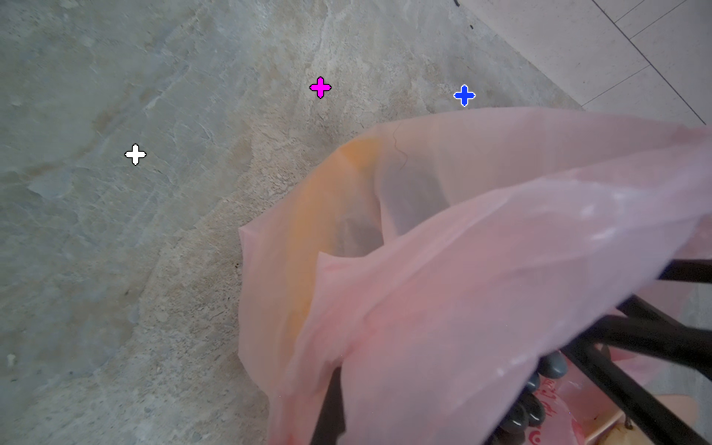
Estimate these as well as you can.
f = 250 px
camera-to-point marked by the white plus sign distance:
5.8 inches
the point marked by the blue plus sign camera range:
11.1 inches
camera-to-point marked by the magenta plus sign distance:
8.2 inches
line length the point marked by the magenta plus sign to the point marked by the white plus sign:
5.5 inches
